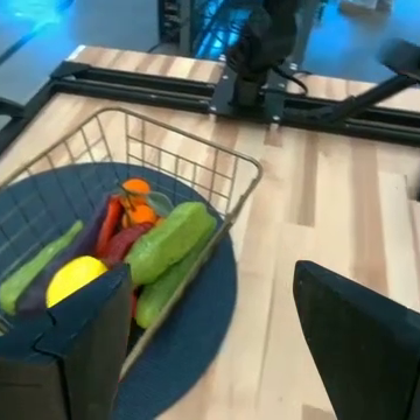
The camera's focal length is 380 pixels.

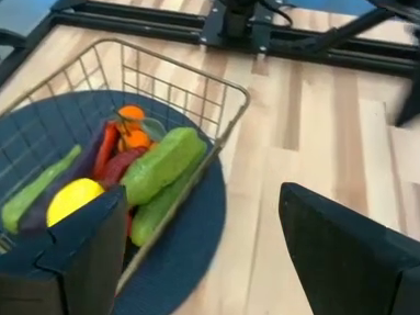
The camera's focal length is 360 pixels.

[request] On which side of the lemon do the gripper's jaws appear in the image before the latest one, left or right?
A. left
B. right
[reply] B
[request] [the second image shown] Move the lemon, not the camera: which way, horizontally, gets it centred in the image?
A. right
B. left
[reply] A
